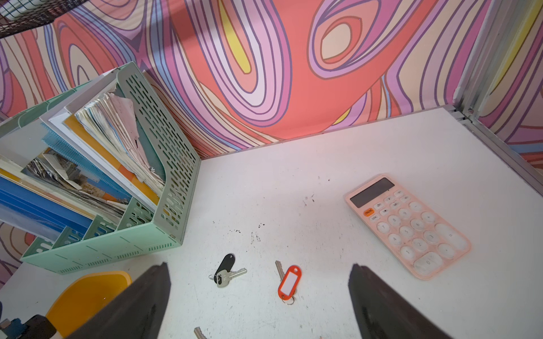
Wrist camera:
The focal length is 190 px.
If the pink calculator were pushed toward the right edge of the photo, would it get horizontally farther from the orange-tagged key near x=293, y=276?
Yes

As a shutter curtain closes across the frame starting from the left, which is hidden last, the pink calculator or the orange-tagged key near x=293, y=276?
The pink calculator

